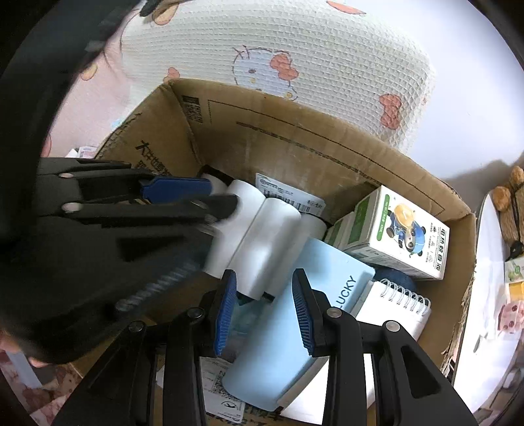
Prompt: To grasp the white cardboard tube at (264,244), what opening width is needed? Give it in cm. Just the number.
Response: 4

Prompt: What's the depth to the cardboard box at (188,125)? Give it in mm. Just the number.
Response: 173

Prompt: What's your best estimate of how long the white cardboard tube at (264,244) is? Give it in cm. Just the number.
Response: 10

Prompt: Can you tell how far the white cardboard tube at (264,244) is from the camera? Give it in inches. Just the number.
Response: 8

